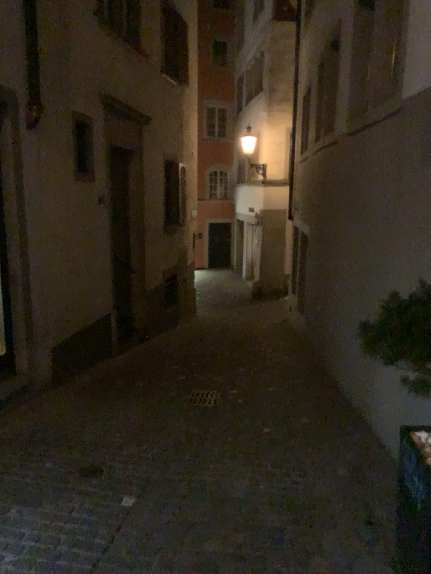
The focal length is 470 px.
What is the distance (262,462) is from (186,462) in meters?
0.59

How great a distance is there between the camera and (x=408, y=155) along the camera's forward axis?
362cm

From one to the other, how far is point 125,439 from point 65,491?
89 cm

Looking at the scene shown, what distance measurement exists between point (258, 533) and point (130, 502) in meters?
0.85

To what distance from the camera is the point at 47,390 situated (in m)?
4.98

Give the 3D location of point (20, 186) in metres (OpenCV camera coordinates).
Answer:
(-1.85, -0.90, 4.49)

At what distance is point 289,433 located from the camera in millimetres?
4234

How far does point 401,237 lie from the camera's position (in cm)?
370

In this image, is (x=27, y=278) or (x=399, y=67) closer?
(x=399, y=67)

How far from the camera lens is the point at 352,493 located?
3.19 m

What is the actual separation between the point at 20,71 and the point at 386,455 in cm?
455

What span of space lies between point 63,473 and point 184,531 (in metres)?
1.08

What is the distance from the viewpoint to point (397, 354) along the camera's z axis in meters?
1.91

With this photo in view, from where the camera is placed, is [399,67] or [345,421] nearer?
[399,67]

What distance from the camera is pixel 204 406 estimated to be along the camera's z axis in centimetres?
487

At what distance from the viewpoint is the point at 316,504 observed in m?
3.04

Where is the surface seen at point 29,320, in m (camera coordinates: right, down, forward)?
(-1.88, 0.41, 4.79)

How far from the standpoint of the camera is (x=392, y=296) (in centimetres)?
210

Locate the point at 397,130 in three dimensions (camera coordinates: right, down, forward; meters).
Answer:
(1.45, -1.20, 3.75)

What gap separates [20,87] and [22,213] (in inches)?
44.9
